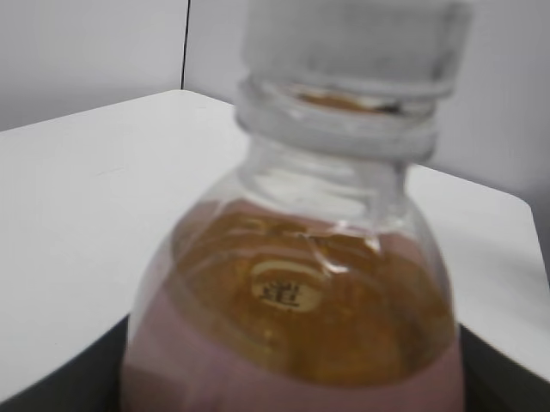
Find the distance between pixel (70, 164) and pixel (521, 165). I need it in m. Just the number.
0.550
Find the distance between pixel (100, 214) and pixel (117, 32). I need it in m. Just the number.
0.376
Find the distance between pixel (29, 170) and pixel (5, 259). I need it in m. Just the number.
0.136
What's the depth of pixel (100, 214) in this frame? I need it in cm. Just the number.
36.1
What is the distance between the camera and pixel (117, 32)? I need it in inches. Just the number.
24.6
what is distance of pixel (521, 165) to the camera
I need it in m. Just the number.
0.567
